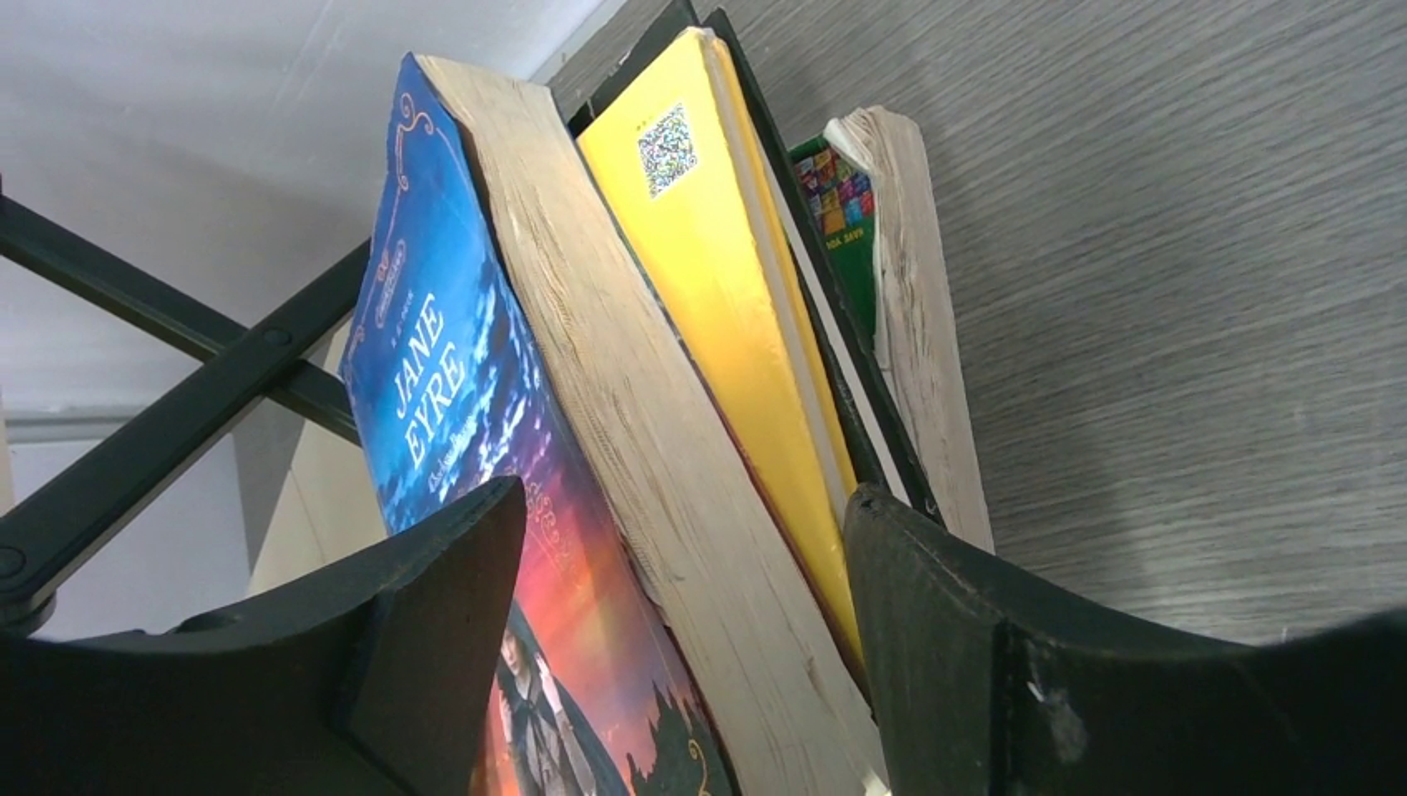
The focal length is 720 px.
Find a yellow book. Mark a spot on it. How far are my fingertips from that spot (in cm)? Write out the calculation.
Where the fingertips would meet: pixel (680, 494), depth: about 14.9 cm
Yellow book: pixel (671, 150), depth: about 17.8 cm
Forward = object depth - fingertip depth = 17.8 - 14.9 = 2.9 cm
Right of the fingertips: about -0.3 cm
Down from the fingertips: about -8.2 cm
Straight-line distance = sqrt(forward^2 + right^2 + down^2) = sqrt(2.9^2 + (-0.3)^2 + (-8.2)^2) = 8.7 cm
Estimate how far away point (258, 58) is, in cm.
35.2
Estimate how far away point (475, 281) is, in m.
0.18
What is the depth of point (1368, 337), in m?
0.17
